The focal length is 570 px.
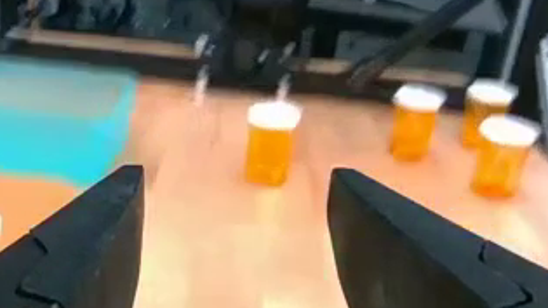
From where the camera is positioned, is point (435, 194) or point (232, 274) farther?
point (435, 194)

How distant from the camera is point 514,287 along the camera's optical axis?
68 millimetres

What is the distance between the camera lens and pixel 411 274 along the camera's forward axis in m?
0.079

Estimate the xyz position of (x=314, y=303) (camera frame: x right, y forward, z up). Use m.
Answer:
(0.024, 0.384, -0.096)

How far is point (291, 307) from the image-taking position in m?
0.377

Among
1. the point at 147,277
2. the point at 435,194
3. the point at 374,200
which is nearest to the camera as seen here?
the point at 374,200

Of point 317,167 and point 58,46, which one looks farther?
point 58,46

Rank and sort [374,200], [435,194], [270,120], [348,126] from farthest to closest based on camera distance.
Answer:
[348,126] → [435,194] → [270,120] → [374,200]

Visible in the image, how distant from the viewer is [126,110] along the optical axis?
505 mm

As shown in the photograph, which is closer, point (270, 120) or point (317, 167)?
point (270, 120)

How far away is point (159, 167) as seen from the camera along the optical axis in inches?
20.53

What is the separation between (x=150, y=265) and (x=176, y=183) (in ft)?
0.392

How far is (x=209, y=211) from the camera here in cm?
46.7

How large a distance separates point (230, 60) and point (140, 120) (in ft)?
0.619

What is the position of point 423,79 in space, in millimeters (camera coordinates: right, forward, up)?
(213, 850, 110)

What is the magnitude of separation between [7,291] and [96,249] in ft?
0.047

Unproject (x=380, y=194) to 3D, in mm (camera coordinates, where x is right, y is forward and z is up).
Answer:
(17, 95, -6)

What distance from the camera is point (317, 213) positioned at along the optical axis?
492mm

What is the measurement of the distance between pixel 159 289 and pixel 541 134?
1.844 feet

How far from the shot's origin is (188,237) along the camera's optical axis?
429 mm

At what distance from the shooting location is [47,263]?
0.218ft

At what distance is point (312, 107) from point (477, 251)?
65.9cm

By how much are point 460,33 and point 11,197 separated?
36.49 inches
